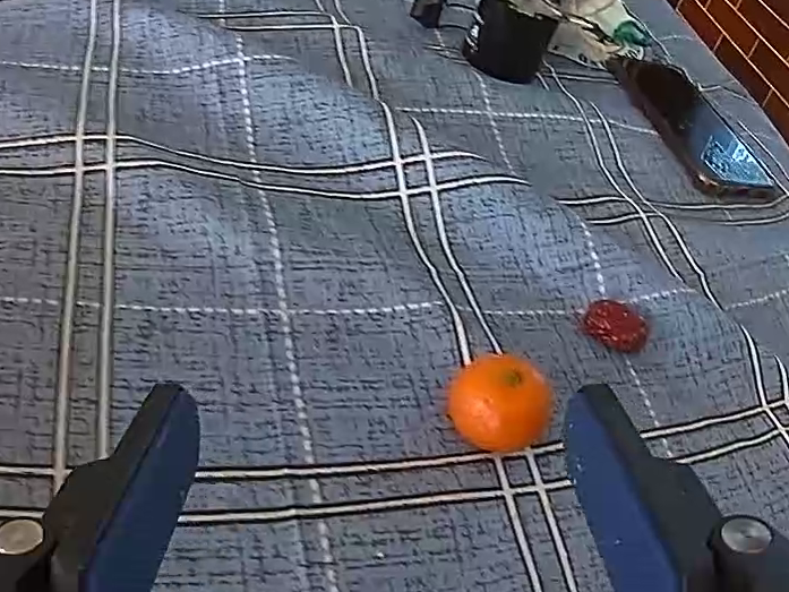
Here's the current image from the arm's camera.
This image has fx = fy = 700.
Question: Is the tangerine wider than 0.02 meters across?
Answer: Yes.

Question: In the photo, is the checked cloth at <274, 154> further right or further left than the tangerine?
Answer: left

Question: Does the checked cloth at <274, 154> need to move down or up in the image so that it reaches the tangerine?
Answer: down

